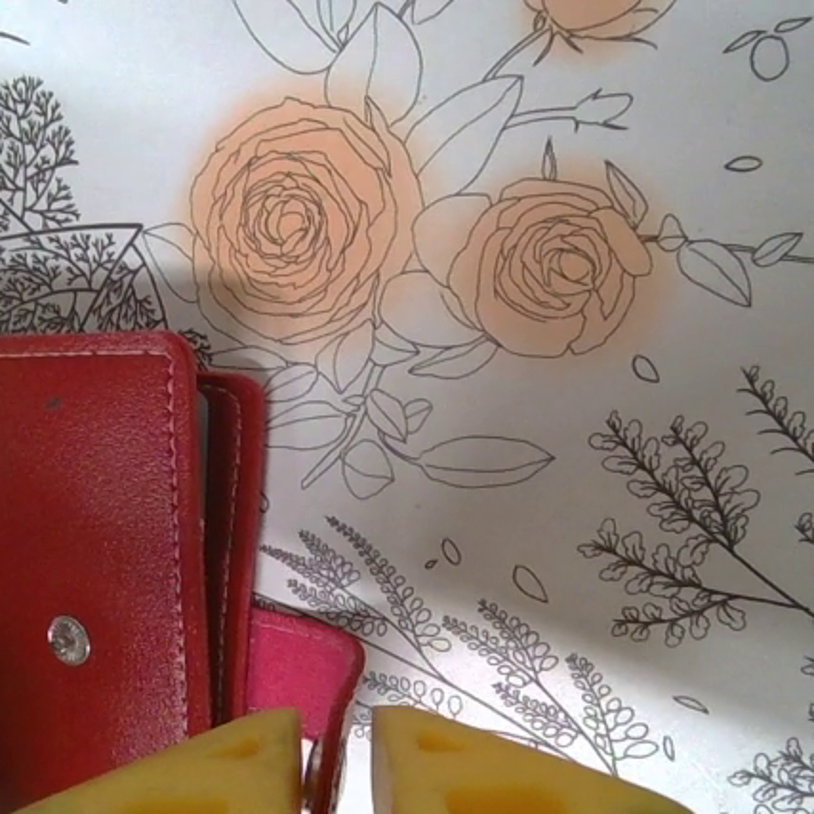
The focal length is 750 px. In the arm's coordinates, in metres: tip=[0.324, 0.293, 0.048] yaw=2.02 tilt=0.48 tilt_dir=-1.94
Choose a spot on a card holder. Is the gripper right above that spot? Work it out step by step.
Card holder: at (69, 538)
Going straight down, the gripper lands at: (403, 649)
Error right in the picture ≈ -0.050 m
Error up in the picture ≈ 0.021 m
Picture right, in the arm's axes = (cos(yaw), sin(yaw)) = (cos(2.02), sin(2.02)) = (-0.434, 0.901)
Picture up, in the arm's axes = (-sin(yaw), cos(yaw)) = (-0.901, -0.434)
Move = error right × picture right + error up × picture up = -0.050 × (-0.434, 0.901) + 0.021 × (-0.901, -0.434) = (0.003, -0.054) m
Target = tip + move = (0.324, 0.293) + (0.003, -0.054) = (0.327, 0.239) m
Length of the move = √(0.003² + (-0.054)²) = 0.054 m
Lined up (within 0.02 m)? 0.054 ≥ 0.02, so no
